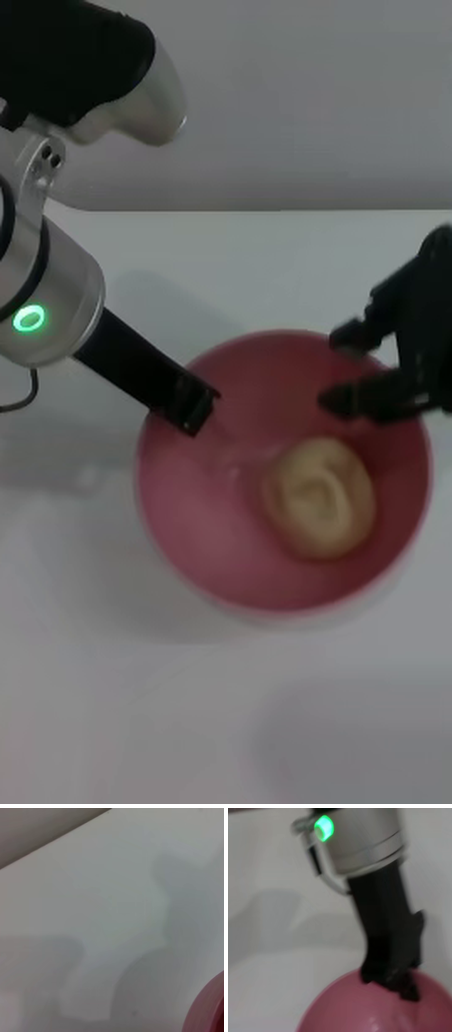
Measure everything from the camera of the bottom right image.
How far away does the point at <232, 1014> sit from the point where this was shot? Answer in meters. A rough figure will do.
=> About 0.37 m.
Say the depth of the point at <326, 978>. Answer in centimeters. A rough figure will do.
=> It's roughly 38 cm from the lens.
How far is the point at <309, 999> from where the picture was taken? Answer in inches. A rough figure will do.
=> Around 14 in.
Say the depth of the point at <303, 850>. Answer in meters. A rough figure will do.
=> Somewhere near 0.53 m.
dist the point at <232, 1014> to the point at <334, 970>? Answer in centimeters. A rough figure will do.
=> Around 14 cm.
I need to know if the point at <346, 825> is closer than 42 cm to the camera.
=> Yes
